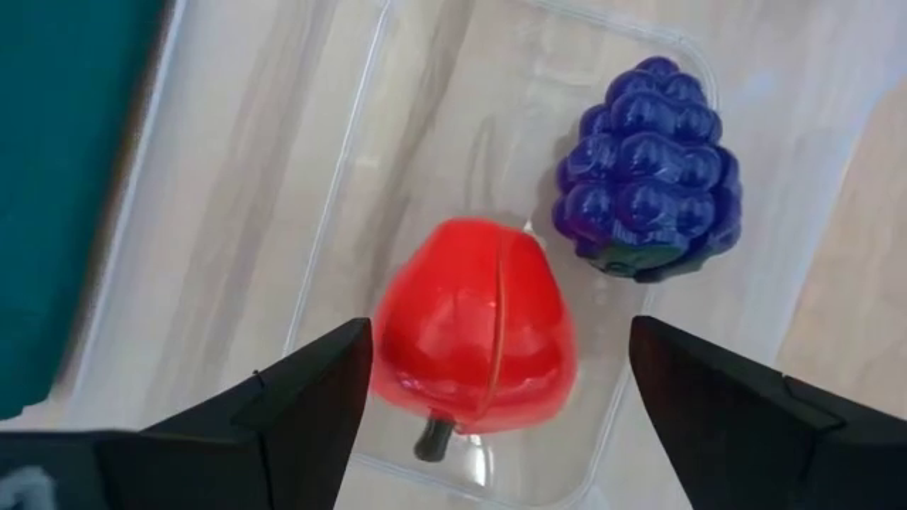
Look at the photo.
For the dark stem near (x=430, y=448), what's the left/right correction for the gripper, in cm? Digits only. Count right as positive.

-1.7

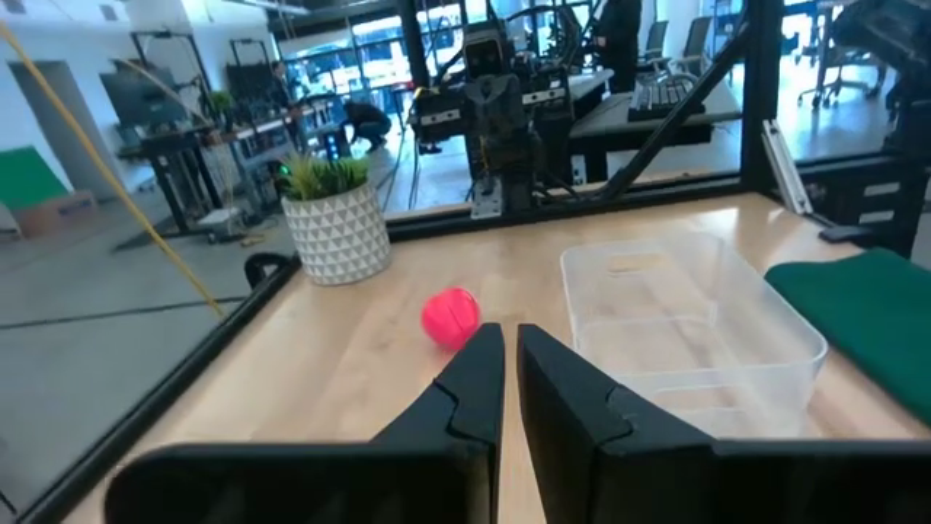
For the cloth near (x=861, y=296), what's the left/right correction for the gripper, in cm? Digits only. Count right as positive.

32.8

